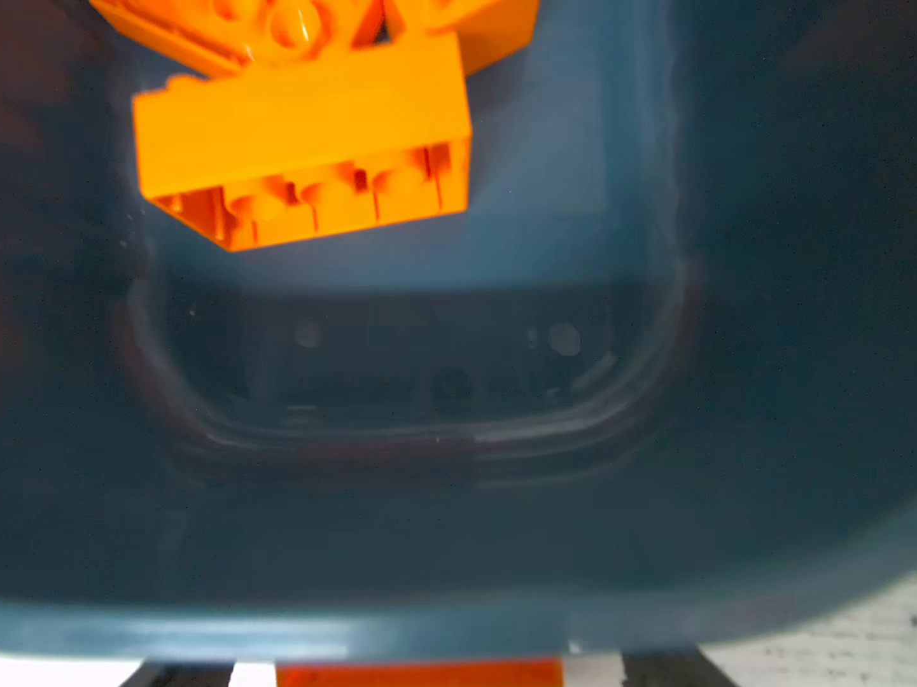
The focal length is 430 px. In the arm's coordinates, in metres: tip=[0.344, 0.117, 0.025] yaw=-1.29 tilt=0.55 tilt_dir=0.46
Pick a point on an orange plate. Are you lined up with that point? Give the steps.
Orange plate: pixel (529, 674)
Going straight down, the gripper lands at: (429, 594)
Offset right in the picture ≈ 0.023 m
Offset up in the picture ≈ -0.011 m
Picture right, in the arm's axes = (cos(yaw), sin(yaw)) = (cos(-1.29), sin(-1.29)) = (0.277, -0.961)
Picture up, in the arm's axes = (-sin(yaw), cos(yaw)) = (0.961, 0.277)
Move = offset right × picture right + offset up × picture up = 0.023 × (0.277, -0.961) + (-0.011) × (0.961, 0.277) = (-0.004, -0.025) m
Goal = tip + move = (0.344, 0.117) + (-0.004, -0.025) = (0.340, 0.092) m
Distance to move = √((-0.004)² + (-0.025)²) = 0.025 m
Lined up (within 0.02 m)? 0.025 ≥ 0.02, so no
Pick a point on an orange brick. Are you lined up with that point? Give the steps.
Orange brick: pixel (326, 147)
Going straight down, the gripper lands at: (429, 594)
Offset right in the picture ≈ -0.016 m
Offset up in the picture ≈ 0.089 m
Picture right, in the arm's axes = (cos(yaw), sin(yaw)) = (cos(-1.29), sin(-1.29)) = (0.277, -0.961)
Picture up, in the arm's axes = (-sin(yaw), cos(yaw)) = (0.961, 0.277)
Move = offset right × picture right + offset up × picture up = -0.016 × (0.277, -0.961) + 0.089 × (0.961, 0.277) = (0.081, 0.040) m
Goal = tip + move = (0.344, 0.117) + (0.081, 0.040) = (0.425, 0.157) m
Distance to move = √(0.081² + 0.040²) = 0.090 m
Lined up (within 0.02 m)? 0.090 ≥ 0.02, so no
